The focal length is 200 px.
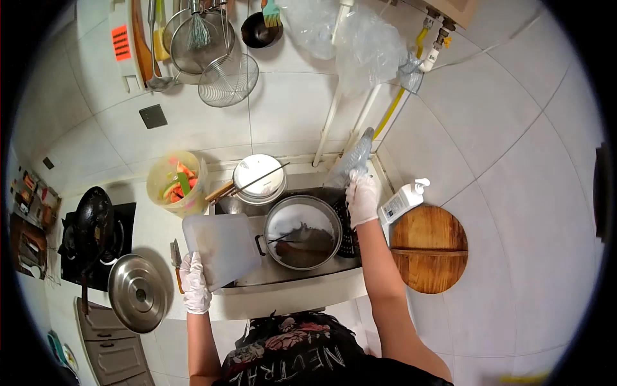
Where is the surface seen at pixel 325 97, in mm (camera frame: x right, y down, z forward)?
(61, -320, 610)

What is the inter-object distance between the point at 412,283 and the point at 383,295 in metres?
0.42

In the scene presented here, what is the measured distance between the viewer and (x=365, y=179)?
43.6 centimetres

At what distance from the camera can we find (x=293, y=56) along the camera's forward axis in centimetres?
43.9

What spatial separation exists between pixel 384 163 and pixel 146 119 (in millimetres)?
1005

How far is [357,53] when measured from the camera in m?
0.28

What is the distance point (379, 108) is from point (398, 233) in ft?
1.65

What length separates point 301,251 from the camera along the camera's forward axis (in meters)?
0.79

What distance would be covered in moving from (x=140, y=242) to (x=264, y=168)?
610mm

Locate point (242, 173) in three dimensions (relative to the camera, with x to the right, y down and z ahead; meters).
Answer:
(-0.242, -0.073, 0.707)

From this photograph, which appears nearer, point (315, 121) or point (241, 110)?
point (241, 110)

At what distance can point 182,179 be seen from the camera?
564 millimetres

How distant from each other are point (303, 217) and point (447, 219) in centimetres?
59.8

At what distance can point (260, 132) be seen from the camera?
69.7 centimetres

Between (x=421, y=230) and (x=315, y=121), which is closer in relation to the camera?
(x=421, y=230)

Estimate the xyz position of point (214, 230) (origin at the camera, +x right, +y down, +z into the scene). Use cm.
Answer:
(-22.1, 8.9, 42.8)

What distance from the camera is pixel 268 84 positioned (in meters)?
0.52

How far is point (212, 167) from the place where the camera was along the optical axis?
0.77 m

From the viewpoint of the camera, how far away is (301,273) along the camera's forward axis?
0.83 meters

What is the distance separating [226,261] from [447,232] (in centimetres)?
65.5
